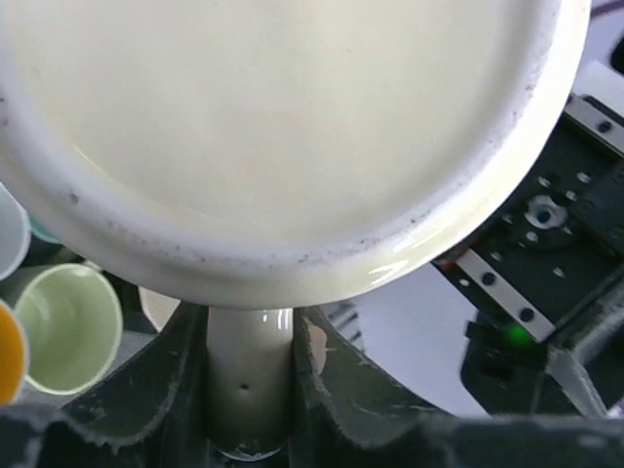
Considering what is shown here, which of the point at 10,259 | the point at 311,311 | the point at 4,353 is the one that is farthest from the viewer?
the point at 10,259

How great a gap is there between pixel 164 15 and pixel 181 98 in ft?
0.042

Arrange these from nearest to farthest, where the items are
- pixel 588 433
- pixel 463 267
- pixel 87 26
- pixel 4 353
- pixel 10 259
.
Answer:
pixel 588 433 → pixel 87 26 → pixel 463 267 → pixel 4 353 → pixel 10 259

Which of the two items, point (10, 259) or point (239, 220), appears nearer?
point (239, 220)

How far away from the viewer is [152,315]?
0.418 metres

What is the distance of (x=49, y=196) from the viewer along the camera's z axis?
0.083 m

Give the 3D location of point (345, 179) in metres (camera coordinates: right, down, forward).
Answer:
(0.005, -0.008, 0.088)

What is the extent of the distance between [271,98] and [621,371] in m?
0.182

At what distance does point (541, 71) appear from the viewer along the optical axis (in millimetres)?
90

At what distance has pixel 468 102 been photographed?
90mm

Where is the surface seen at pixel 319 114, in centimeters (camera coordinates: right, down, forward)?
(0.1, -1.8, 8.8)

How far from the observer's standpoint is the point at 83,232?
8.4cm

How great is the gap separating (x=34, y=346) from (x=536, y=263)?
1.166 ft

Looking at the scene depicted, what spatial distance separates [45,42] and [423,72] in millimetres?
57

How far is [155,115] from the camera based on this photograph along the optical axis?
86 millimetres

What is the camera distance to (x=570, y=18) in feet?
0.302

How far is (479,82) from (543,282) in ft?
0.548

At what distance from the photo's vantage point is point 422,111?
0.090m

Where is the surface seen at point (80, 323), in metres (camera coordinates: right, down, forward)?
(-0.175, 0.068, 0.429)

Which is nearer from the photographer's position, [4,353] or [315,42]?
[315,42]

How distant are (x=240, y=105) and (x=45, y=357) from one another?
0.398 metres

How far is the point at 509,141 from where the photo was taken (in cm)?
9.0

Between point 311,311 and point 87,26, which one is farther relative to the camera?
point 311,311
